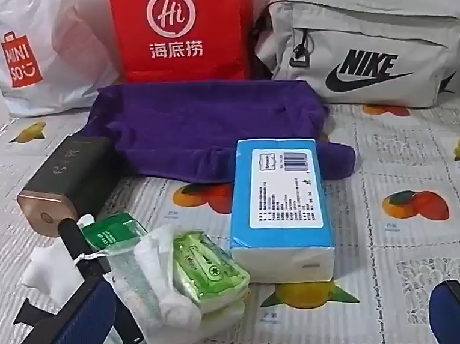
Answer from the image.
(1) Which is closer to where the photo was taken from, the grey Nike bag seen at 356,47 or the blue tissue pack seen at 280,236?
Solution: The blue tissue pack.
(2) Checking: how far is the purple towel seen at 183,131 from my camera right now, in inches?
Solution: 21.2 inches.
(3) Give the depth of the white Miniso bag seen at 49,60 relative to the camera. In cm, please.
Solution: 51.3 centimeters.
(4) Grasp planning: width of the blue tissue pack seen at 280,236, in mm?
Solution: 86 millimeters.
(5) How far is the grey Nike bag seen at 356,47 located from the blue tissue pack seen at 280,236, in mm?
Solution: 374 millimeters.
